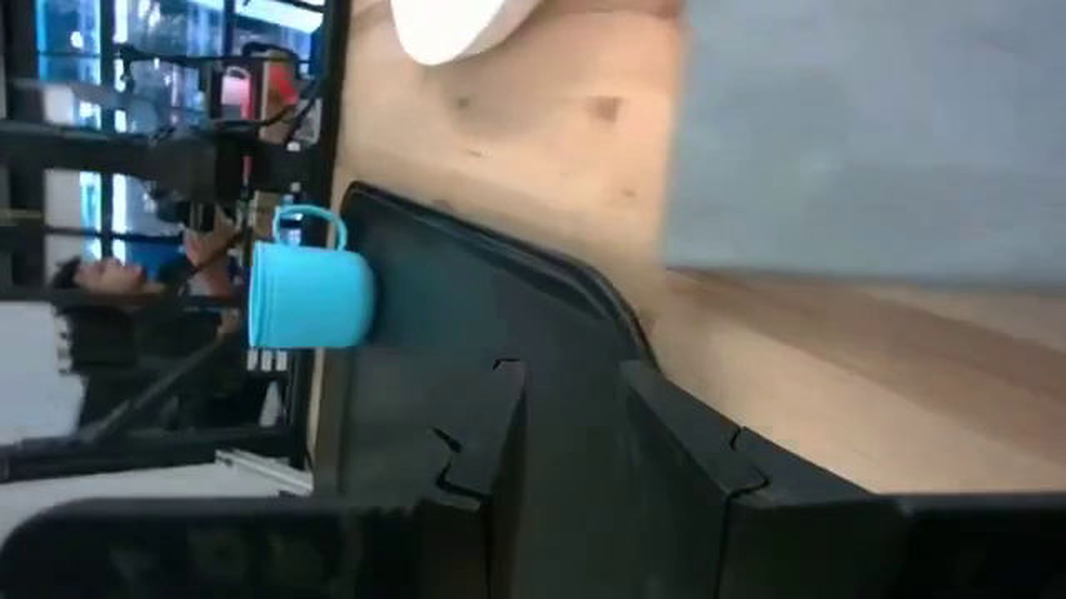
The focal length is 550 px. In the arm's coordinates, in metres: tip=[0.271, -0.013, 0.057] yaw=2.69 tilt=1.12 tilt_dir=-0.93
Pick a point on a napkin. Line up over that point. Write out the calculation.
Napkin: at (866, 133)
Spot straight below the gripper: (793, 379)
Offset right in the image ≈ 0.027 m
Offset up in the image ≈ 0.055 m
Image right, in the arm's axes = (cos(yaw), sin(yaw)) = (cos(2.69), sin(2.69)) = (-0.900, 0.436)
Image up, in the arm's axes = (-sin(yaw), cos(yaw)) = (-0.436, -0.900)
Move = offset right × image right + offset up × image up = 0.027 × (-0.900, 0.436) + 0.055 × (-0.436, -0.900) = (-0.048, -0.038) m
New position = tip + move = (0.271, -0.013) + (-0.048, -0.038) = (0.223, -0.051) m
Length of the move = √((-0.048)² + (-0.038)²) = 0.061 m
Already lined up (within 0.02 m)? 0.061 ≥ 0.02, so no
